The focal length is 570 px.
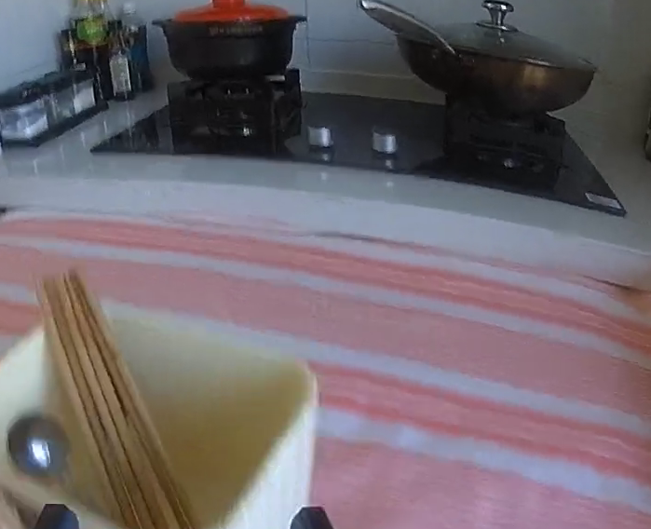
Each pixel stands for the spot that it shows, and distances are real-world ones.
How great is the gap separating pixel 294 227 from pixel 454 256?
18.9 cm

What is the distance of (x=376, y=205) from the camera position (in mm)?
650

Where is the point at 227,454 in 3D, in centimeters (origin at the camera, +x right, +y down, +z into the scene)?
(-5.2, 10.3, 29.7)

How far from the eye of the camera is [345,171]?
2.382 feet

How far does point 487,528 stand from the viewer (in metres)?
0.331

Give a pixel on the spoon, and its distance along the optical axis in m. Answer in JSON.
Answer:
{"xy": [38, 444], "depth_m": 0.273}

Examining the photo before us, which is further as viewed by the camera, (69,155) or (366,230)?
(69,155)

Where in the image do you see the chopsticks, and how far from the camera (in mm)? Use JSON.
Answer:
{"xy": [113, 402], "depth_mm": 288}

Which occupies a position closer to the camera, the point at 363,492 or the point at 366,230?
the point at 363,492

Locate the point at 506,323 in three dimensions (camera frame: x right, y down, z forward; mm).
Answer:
(179, 51, 541)

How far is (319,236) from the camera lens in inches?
26.56

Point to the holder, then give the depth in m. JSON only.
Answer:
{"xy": [191, 467], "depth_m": 0.306}

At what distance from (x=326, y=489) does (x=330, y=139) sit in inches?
20.97

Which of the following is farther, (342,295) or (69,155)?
(69,155)

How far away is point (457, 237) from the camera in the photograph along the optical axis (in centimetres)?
64.5

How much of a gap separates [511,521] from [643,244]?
0.430 m

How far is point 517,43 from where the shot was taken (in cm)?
76.1

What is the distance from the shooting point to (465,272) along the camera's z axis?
61.9 cm

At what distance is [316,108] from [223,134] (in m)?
0.230

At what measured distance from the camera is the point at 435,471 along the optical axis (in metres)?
0.373
